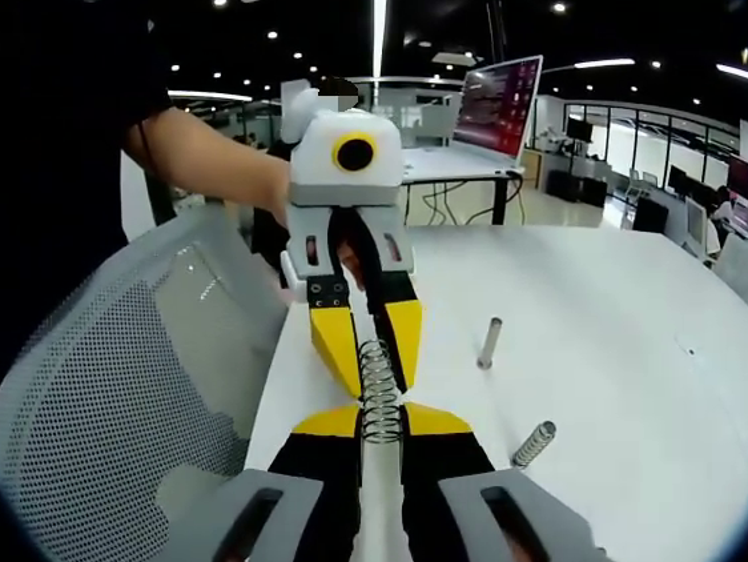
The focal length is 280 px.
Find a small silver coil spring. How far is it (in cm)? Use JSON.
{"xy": [379, 398], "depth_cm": 12.6}
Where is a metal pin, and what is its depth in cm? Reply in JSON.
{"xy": [486, 358], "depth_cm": 26.3}
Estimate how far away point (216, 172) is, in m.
0.251
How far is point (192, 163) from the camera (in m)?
0.246
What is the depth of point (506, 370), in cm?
26.0
